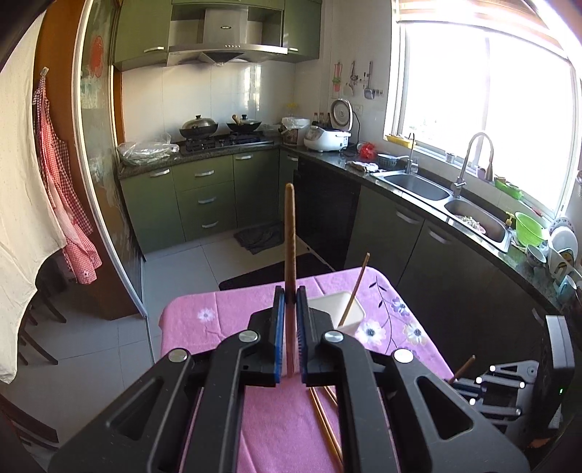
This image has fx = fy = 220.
[request] what is distance of pixel 134,101 to the camera
A) 34 cm
B) 131 cm
C) 66 cm
[reply] B)
[request] Which one is deeper in the image, pixel 136,175 or pixel 277,401?
A) pixel 136,175
B) pixel 277,401
[reply] A)
[request] Estimate the camera's range to pixel 389,389.
A) 20 cm
B) 11 cm
C) 6 cm
[reply] C)
[request] How far away does pixel 150,232 sit from the point where this was shot?
A) 154 cm
B) 96 cm
C) 246 cm
D) 60 cm
[reply] A)
